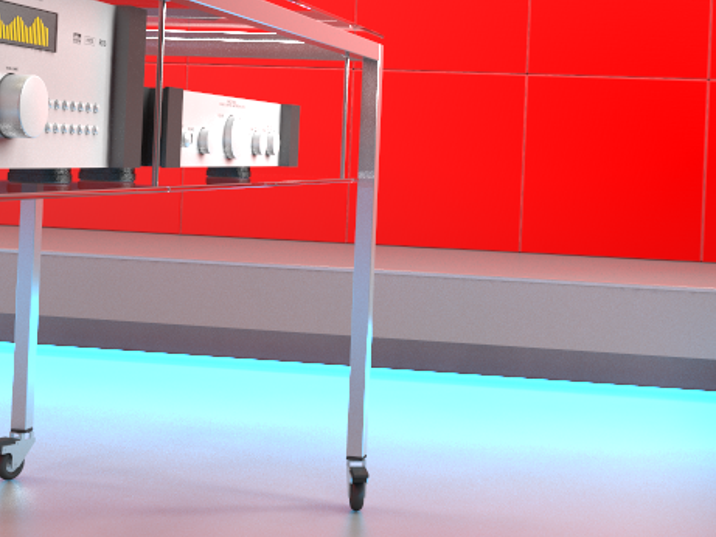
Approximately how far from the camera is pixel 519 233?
383cm

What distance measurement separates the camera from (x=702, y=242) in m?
3.72

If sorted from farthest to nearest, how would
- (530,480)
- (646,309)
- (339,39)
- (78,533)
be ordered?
(646,309)
(530,480)
(78,533)
(339,39)

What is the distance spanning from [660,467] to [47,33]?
158cm

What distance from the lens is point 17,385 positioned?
215 centimetres

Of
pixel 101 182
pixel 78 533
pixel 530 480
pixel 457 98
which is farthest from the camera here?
pixel 457 98

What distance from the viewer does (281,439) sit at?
250 cm

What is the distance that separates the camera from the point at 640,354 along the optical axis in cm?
319

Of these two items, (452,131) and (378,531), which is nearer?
(378,531)

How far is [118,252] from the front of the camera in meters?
3.37

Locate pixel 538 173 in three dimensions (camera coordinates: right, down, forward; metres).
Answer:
(0.50, -0.27, 3.81)

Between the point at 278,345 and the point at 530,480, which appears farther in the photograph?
the point at 278,345

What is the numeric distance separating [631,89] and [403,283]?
1041mm

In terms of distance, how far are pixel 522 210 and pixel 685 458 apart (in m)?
1.48

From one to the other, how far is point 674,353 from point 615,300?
0.55 feet

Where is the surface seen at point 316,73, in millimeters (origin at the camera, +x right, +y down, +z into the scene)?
(-121, -560, 3941)

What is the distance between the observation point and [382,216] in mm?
3925

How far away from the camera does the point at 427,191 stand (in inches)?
153

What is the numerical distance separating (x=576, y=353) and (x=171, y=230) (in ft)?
4.58

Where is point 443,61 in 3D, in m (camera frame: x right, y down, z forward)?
(0.24, -0.58, 3.85)

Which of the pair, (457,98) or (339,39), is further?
(457,98)

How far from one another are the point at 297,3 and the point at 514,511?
87 cm

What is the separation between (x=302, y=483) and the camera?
86.0 inches
